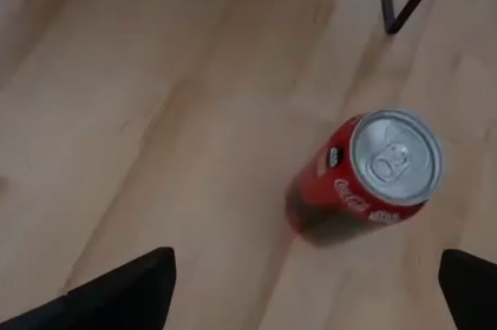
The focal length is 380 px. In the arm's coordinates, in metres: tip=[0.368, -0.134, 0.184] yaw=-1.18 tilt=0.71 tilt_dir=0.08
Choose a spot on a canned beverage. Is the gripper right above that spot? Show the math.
Canned beverage: pixel (366, 182)
Going straight down, the gripper lands at: (227, 304)
Error right in the image ≈ 0.053 m
Error up in the image ≈ 0.054 m
Image right, in the arm's axes = (cos(yaw), sin(yaw)) = (cos(-1.18), sin(-1.18)) = (0.381, -0.925)
Image up, in the arm's axes = (-sin(yaw), cos(yaw)) = (0.925, 0.381)
Move = error right × image right + error up × image up = 0.053 × (0.381, -0.925) + 0.054 × (0.925, 0.381) = (0.070, -0.028) m
Target = tip + move = (0.368, -0.134) + (0.070, -0.028) = (0.438, -0.162) m
Distance to move = √(0.070² + (-0.028)²) = 0.075 m
Lined up (within 0.02 m)? 0.075 ≥ 0.02, so no
